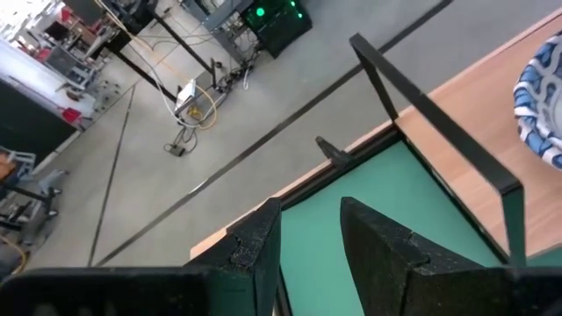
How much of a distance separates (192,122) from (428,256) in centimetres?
311.4

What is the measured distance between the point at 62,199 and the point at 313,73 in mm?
4185

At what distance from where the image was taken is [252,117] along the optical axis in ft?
7.744

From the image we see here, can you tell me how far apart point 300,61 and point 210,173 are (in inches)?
46.58

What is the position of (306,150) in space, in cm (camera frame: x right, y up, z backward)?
(14.0, 6.0, -179.0)

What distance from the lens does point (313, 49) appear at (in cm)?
235.4

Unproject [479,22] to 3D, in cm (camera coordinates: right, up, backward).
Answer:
(107.6, 75.6, -154.3)

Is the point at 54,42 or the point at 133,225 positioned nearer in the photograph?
the point at 133,225

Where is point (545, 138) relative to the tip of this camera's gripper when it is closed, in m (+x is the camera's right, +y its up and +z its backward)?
(0.186, 0.035, -0.101)

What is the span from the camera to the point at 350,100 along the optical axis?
1.791 meters

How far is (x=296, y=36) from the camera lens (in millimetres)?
2630

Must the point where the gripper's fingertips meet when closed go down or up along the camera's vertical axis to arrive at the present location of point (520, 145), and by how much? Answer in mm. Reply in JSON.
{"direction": "up", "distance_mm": 33}

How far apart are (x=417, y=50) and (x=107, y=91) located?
5.194 meters

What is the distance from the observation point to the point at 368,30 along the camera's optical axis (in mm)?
2061

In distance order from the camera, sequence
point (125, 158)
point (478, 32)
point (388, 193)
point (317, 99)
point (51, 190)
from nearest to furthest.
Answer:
point (388, 193) < point (478, 32) < point (317, 99) < point (125, 158) < point (51, 190)

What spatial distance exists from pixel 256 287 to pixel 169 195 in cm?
263.0

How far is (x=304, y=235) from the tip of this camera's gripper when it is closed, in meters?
0.308

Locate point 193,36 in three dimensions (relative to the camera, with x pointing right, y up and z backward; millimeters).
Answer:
(-965, 1326, -3031)

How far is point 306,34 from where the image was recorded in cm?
255.9

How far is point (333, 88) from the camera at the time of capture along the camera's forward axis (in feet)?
6.417

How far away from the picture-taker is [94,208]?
3311 millimetres

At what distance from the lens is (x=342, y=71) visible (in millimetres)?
1981

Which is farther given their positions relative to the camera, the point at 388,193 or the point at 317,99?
the point at 317,99

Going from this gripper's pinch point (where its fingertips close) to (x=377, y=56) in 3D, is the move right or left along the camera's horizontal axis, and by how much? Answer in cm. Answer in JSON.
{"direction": "right", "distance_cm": 6.9}

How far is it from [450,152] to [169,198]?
245.5 centimetres

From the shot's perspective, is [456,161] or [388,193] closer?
[456,161]

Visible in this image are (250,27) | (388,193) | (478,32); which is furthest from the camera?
(250,27)
